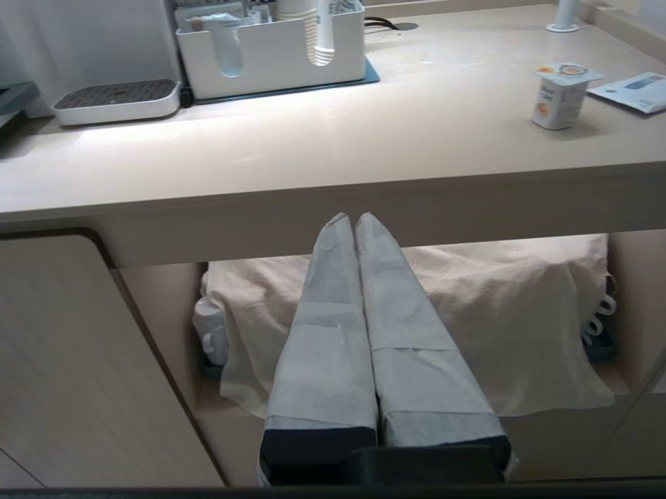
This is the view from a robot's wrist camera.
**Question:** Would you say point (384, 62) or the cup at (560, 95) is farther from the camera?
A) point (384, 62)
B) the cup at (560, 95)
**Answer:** A

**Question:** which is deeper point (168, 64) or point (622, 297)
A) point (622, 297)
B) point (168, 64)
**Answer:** A

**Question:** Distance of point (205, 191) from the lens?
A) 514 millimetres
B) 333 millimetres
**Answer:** A

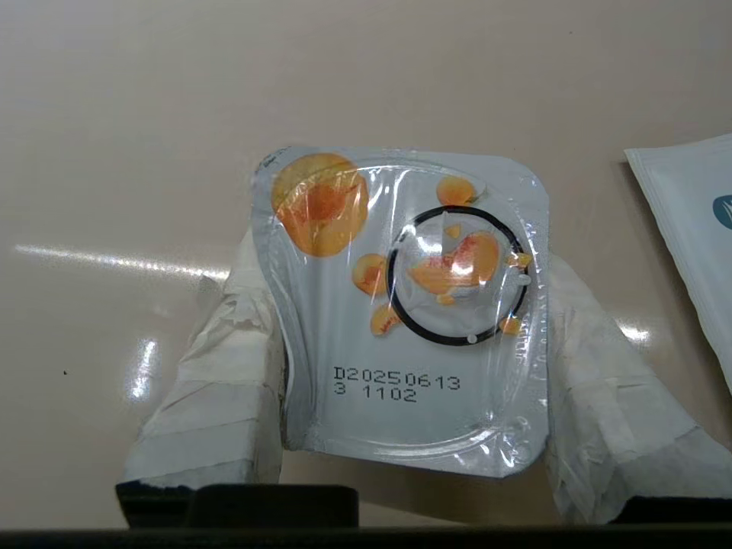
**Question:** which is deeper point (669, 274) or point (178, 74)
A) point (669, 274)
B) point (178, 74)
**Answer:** B

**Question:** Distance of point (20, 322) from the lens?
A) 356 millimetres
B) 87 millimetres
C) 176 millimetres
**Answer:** C

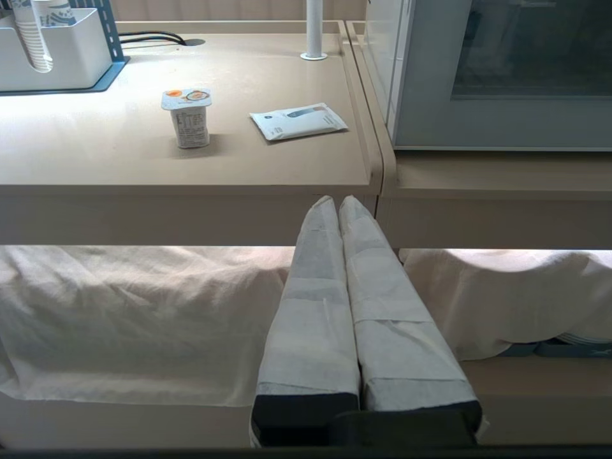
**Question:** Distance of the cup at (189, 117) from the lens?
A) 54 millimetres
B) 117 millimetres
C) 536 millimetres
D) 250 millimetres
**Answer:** C

